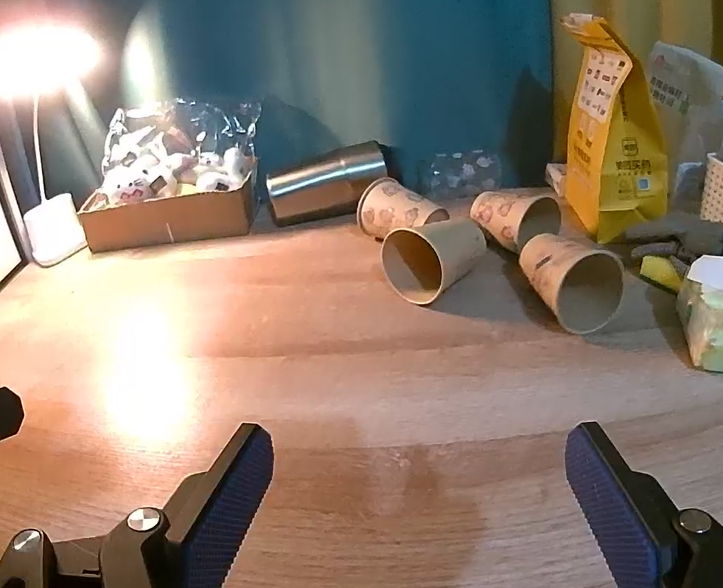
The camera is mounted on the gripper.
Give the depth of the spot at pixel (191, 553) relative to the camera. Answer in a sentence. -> From the viewpoint of this photo, the spot at pixel (191, 553) is 0.069 m away.
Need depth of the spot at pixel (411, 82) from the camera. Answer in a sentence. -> From the viewpoint of this photo, the spot at pixel (411, 82) is 0.573 m away.
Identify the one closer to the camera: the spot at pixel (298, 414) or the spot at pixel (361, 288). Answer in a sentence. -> Between the spot at pixel (298, 414) and the spot at pixel (361, 288), the one that comes first in depth is the spot at pixel (298, 414).
